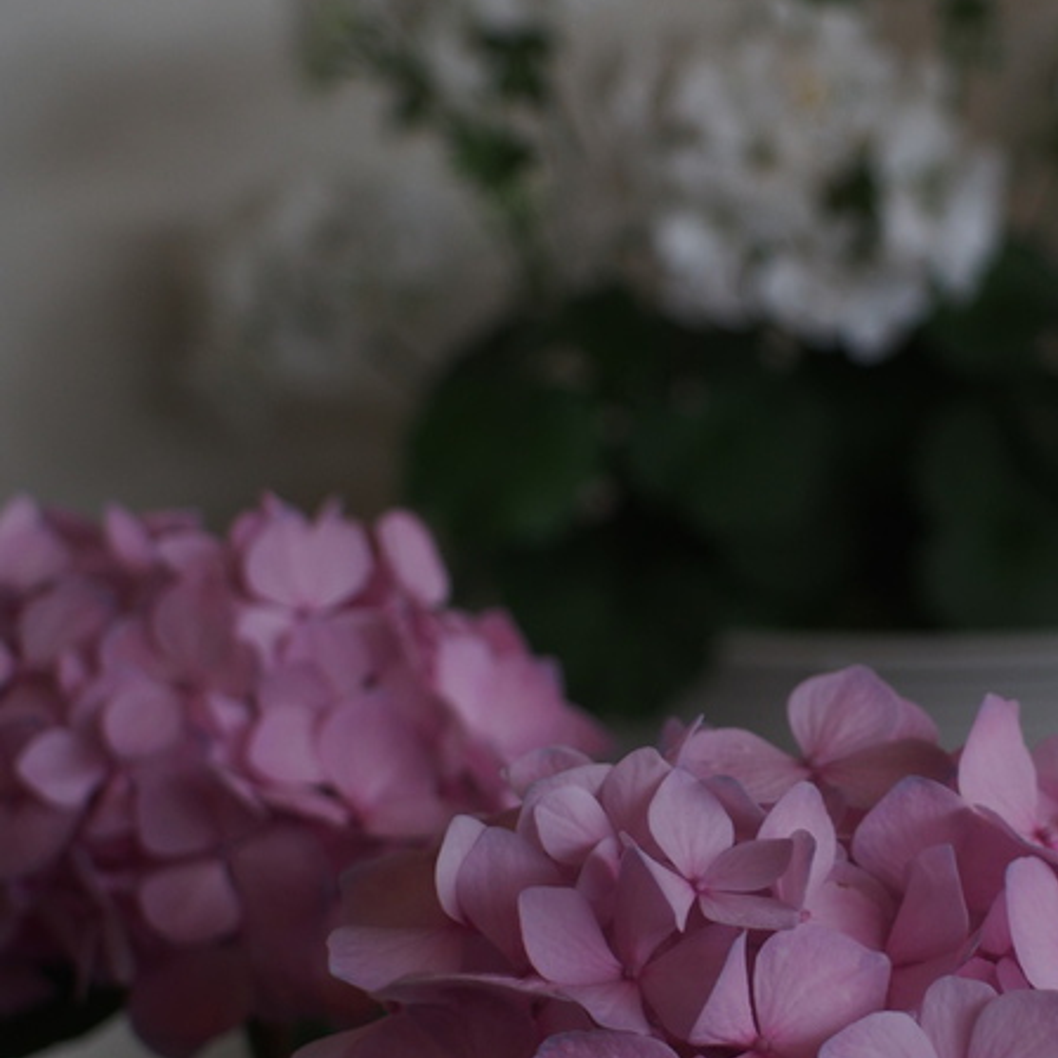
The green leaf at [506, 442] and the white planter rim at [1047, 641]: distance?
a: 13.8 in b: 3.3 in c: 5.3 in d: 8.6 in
c
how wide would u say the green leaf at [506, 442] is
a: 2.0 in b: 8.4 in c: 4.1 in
a
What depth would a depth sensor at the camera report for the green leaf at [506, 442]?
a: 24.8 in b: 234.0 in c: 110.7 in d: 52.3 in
a
